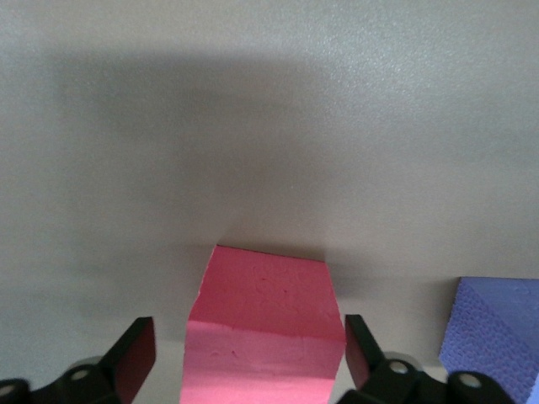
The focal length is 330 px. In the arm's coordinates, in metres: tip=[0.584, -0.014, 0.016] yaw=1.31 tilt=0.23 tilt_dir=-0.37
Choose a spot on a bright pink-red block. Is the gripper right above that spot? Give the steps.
Bright pink-red block: at (264, 340)
Going straight down, the gripper lands at: (250, 321)
Gap right in the picture ≈ 0.008 m
Gap up in the picture ≈ 0.023 m (measured in the arm's xy plane; from this camera angle, the point appears below the landing spot)
Picture right, in the arm's axes = (cos(yaw), sin(yaw)) = (cos(1.31), sin(1.31)) = (0.258, 0.966)
Picture up, in the arm's axes = (-sin(yaw), cos(yaw)) = (-0.966, 0.258)
Move = gap right × picture right + gap up × picture up = 0.008 × (0.258, 0.966) + 0.023 × (-0.966, 0.258) = (-0.020, 0.014) m
Target = tip + move = (0.584, -0.014) + (-0.020, 0.014) = (0.564, 0.000) m
Distance to move = √((-0.020)² + 0.014²) = 0.024 m
Lined up (within 0.02 m)? 0.024 ≥ 0.02, so no
